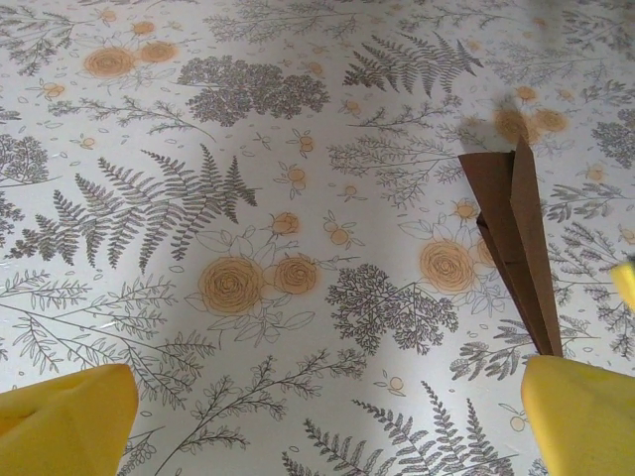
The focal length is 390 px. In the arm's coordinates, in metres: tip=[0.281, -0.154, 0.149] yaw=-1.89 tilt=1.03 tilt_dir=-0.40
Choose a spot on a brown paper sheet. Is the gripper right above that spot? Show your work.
Brown paper sheet: at (501, 178)
Where the gripper would land: (293, 437)
Offset right in the picture ≈ 0.159 m
Offset up in the picture ≈ 0.185 m
Picture right, in the arm's axes = (cos(yaw), sin(yaw)) = (cos(-1.89), sin(-1.89)) = (-0.314, -0.949)
Picture up, in the arm's axes = (-sin(yaw), cos(yaw)) = (0.949, -0.314)
Move = offset right · picture right + offset up · picture up = 0.159 · (-0.314, -0.949) + 0.185 · (0.949, -0.314) = (0.126, -0.209) m
Goal = tip + move = (0.281, -0.154) + (0.126, -0.209) = (0.407, -0.363) m
Distance to move = √(0.126² + (-0.209)²) = 0.244 m
Lined up (within 0.02 m)? 0.244 ≥ 0.02, so no
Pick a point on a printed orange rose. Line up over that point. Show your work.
Printed orange rose: at (230, 283)
Where the gripper would land: (293, 437)
Offset right in the picture ≈ -0.043 m
Offset up in the picture ≈ 0.087 m
Picture right, in the arm's axes = (cos(yaw), sin(yaw)) = (cos(-1.89), sin(-1.89)) = (-0.314, -0.949)
Picture up, in the arm's axes = (-sin(yaw), cos(yaw)) = (0.949, -0.314)
Move = offset right · picture right + offset up · picture up = -0.043 · (-0.314, -0.949) + 0.087 · (0.949, -0.314) = (0.096, 0.013) m
Goal = tip + move = (0.281, -0.154) + (0.096, 0.013) = (0.377, -0.141) m
Distance to move = √(0.096² + 0.013²) = 0.097 m
Already lined up (within 0.02 m)? 0.097 ≥ 0.02, so no
